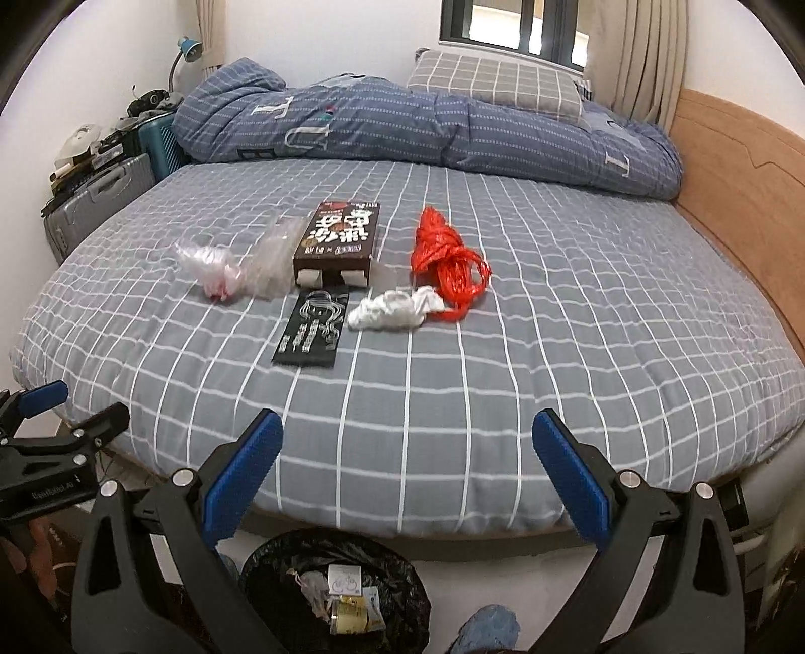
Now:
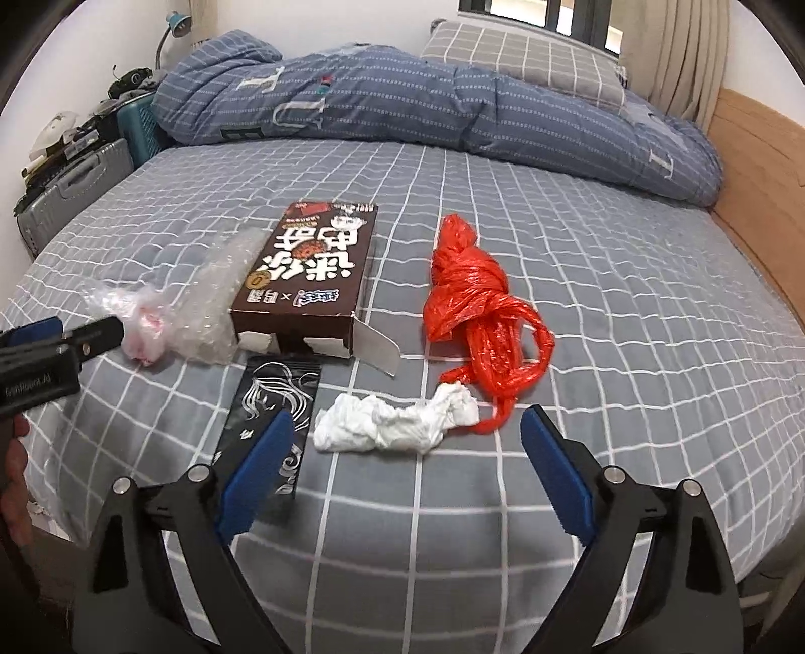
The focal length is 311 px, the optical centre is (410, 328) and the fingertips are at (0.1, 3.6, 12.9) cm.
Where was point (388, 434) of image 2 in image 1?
[392, 307]
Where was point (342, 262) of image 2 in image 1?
[361, 233]
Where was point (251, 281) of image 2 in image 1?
[305, 243]
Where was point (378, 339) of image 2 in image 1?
[385, 271]
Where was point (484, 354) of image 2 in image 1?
[448, 280]
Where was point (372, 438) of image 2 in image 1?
[383, 311]
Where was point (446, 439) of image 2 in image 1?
[426, 322]
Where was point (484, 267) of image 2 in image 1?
[446, 232]
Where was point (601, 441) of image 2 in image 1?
[534, 337]
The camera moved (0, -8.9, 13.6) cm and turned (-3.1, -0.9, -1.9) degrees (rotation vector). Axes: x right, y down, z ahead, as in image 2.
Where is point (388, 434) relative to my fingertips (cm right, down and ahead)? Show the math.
In image 1: (392, 307)
Lens distortion: small
Corrected for the turn = (392, 307) rotated by (3.1, 0.9, 1.9) degrees = (398, 290)
Disparity in y = 290 - 434 = -144 px
Pixels from centre = 290 - 328 = -38 px
Depth = (focal length * move down - pixels from centre * move ahead) / disparity = (311 * (-8.9) - (-38) * 13.6) / (-144) = (-2767.9 - (-516.8)) / (-144) = -2251.1 / (-144) = 15.6 cm
Right of the camera ≈ -1.1 cm
Down from the camera ≈ 5.6 cm
From the fingertips = (right, down, depth) - fingertips = (-1.1, 5.6, 15.6) - (0.1, 3.6, 12.9) = (-1.2, 2.0, 2.7) cm
Between the fingers? no
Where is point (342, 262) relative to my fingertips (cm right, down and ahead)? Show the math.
In image 1: (361, 233)
Lens distortion: too large to triangulate
Estimated depth ≈ 22.0 cm
Right of the camera ≈ -5.0 cm
Down from the camera ≈ -4.8 cm
From the fingertips = (right, down, depth) - fingertips = (-5.0, -4.8, 22.0) - (0.1, 3.6, 12.9) = (-5.1, -8.4, 9.1) cm
Between the fingers? no
